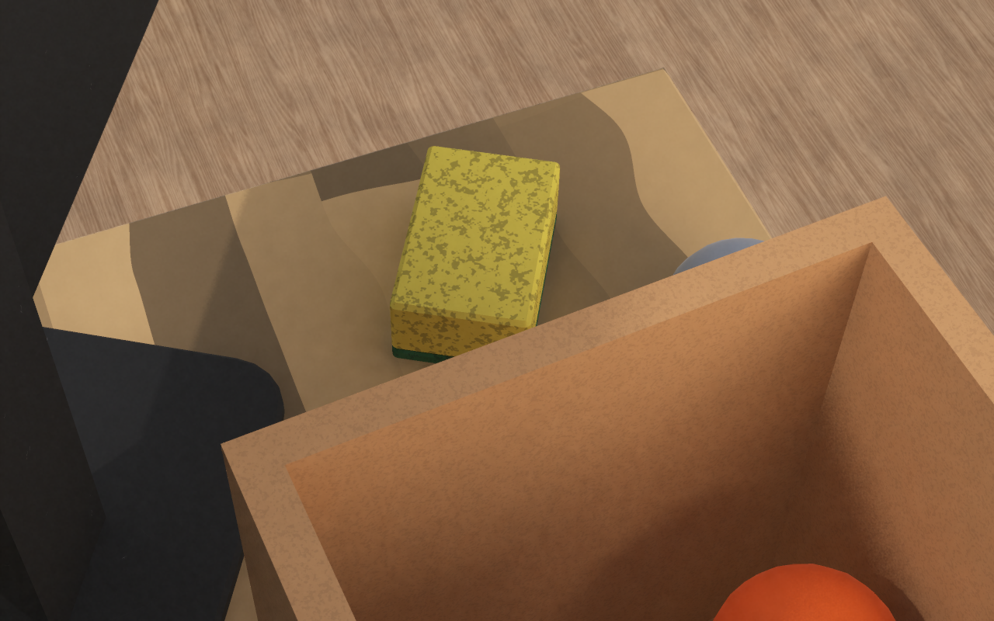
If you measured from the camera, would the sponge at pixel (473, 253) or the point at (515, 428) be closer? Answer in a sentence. That's the point at (515, 428).
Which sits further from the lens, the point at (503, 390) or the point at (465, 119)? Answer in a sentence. The farther one is the point at (465, 119).
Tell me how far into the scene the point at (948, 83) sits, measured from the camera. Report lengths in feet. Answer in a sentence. I'd estimate 6.4 feet.
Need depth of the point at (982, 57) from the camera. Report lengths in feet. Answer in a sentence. The depth is 6.5 feet.
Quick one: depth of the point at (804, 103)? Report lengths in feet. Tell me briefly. 6.3 feet or so.
